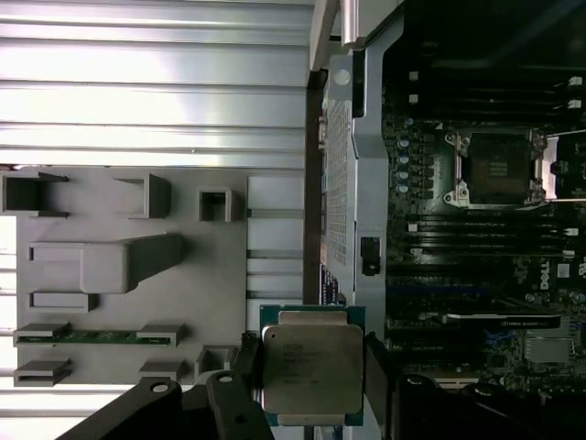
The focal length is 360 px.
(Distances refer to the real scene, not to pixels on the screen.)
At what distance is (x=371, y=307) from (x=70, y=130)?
32.6 centimetres

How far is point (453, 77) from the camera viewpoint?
335mm

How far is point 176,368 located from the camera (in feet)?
1.086

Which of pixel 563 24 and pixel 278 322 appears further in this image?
pixel 563 24

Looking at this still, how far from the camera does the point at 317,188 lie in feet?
1.094

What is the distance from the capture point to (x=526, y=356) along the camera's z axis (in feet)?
1.110

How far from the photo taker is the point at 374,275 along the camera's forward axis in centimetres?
18.5

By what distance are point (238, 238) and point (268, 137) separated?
0.101 meters

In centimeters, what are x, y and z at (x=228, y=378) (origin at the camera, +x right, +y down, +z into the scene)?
(-1.9, 4.7, 11.1)

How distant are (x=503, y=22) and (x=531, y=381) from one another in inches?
12.53

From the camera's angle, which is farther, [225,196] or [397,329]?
[397,329]

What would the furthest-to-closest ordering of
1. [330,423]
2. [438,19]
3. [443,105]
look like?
[443,105], [438,19], [330,423]

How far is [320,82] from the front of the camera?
0.312m

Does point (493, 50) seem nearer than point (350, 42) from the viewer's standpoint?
No

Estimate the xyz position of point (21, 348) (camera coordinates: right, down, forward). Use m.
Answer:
(-0.257, 0.116, 0.341)

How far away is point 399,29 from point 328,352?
17.4cm

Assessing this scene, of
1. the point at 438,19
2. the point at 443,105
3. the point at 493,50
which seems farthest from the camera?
the point at 443,105

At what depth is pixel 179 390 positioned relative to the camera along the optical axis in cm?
10.2

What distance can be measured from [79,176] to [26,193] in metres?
0.045

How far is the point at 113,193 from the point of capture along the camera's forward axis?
339 millimetres

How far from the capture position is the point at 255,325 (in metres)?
0.353

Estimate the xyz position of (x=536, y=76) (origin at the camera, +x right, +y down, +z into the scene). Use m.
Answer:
(0.229, -0.141, 0.336)

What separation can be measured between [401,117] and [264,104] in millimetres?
129
